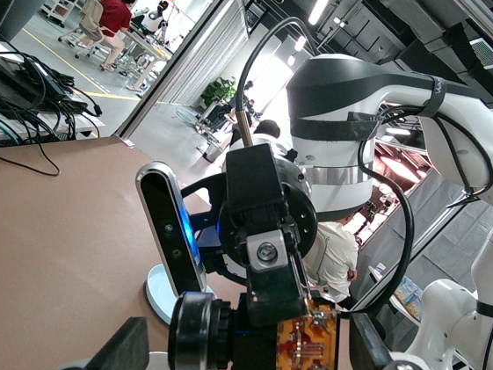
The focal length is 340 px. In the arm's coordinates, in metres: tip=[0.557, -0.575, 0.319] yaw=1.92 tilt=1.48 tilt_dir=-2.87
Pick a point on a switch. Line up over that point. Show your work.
Switch: pixel (305, 348)
Spot straight below the gripper: (251, 322)
Error right in the image ≈ 0.028 m
Error up in the image ≈ -0.002 m
Image right, in the arm's axes = (cos(yaw), sin(yaw)) = (cos(1.92), sin(1.92)) = (-0.342, 0.940)
Image up, in the arm's axes = (-sin(yaw), cos(yaw)) = (-0.940, -0.342)
Move = error right × image right + error up × image up = 0.028 × (-0.342, 0.940) + (-0.002) × (-0.940, -0.342) = (-0.008, 0.027) m
New position = tip + move = (0.557, -0.575) + (-0.008, 0.027) = (0.549, -0.548) m
Distance to move = √((-0.008)² + 0.027²) = 0.028 m
Lined up to begin with (within 0.02 m)? 0.028 ≥ 0.02, so no
